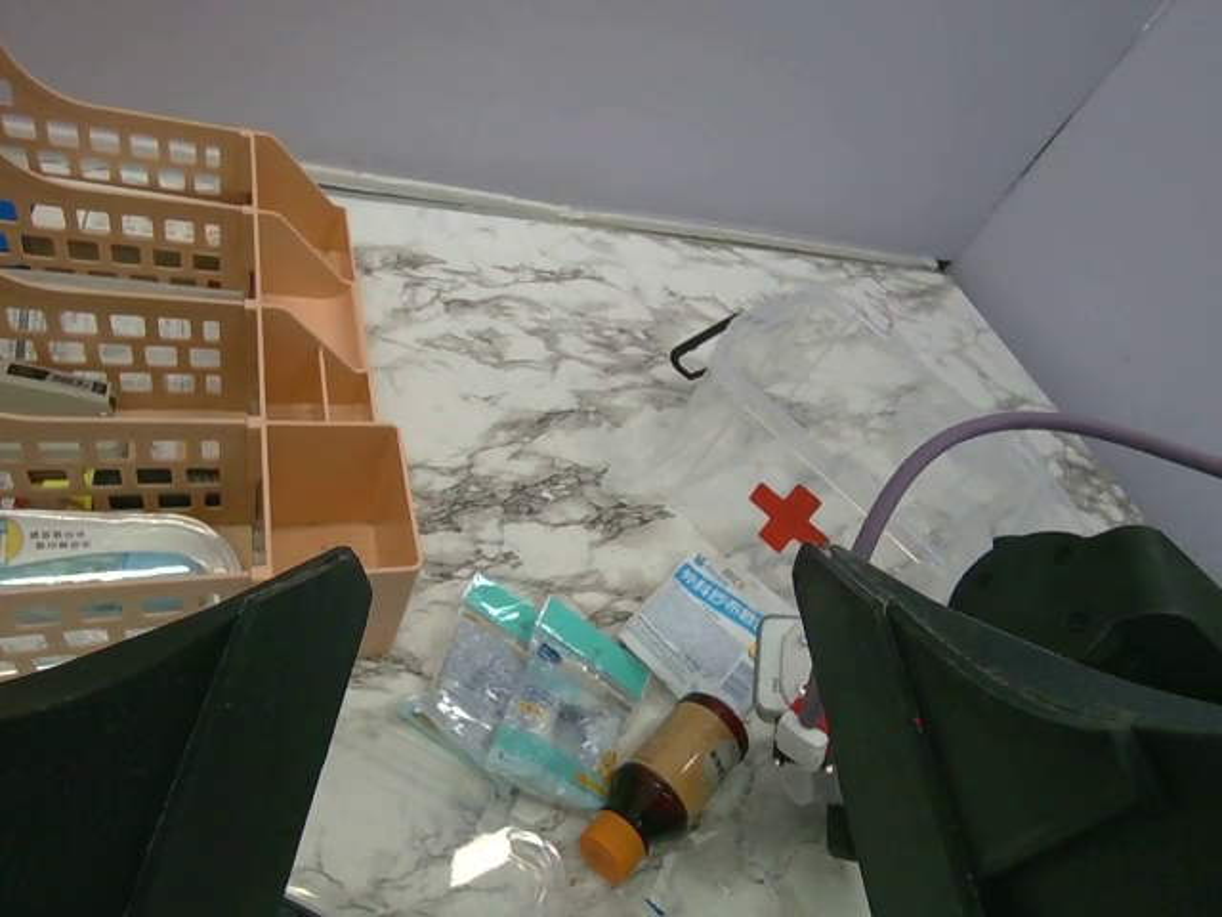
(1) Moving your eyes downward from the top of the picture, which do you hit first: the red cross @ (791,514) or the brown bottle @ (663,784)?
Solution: the red cross
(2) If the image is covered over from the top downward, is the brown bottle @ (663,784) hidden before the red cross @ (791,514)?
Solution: no
